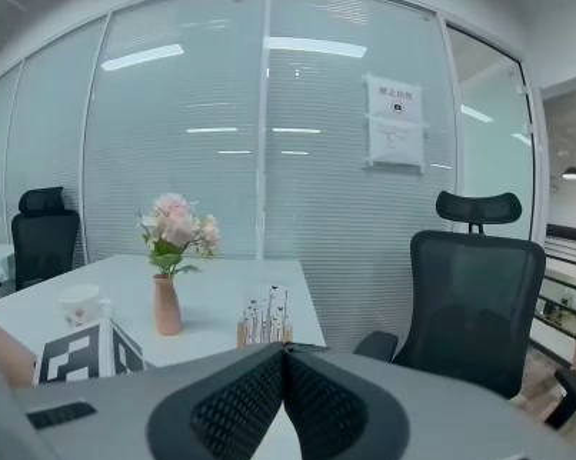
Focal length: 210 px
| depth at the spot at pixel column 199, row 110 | 97.6 cm |
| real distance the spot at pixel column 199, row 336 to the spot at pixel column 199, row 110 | 104.4 cm |
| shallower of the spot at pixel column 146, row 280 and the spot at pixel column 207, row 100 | The spot at pixel column 146, row 280 |
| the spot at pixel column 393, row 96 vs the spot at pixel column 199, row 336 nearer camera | The spot at pixel column 199, row 336 |
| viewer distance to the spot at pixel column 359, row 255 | 110.5 cm |
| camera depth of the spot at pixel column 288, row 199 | 105.5 cm |
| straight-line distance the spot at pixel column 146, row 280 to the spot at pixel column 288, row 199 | 71.9 cm |
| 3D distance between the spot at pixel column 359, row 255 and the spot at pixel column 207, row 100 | 112.2 cm |
